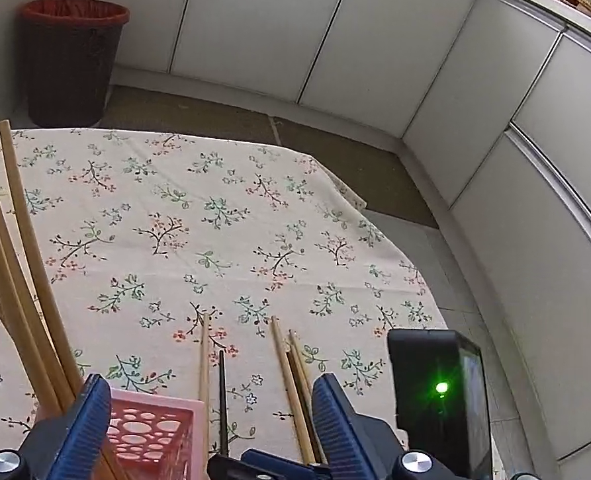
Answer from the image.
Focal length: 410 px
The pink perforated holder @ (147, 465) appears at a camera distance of 22.0 cm.
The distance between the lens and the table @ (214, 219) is 42.6 cm.
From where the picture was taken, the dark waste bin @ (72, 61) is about 75.5 cm away.
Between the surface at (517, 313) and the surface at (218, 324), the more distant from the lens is the surface at (517, 313).
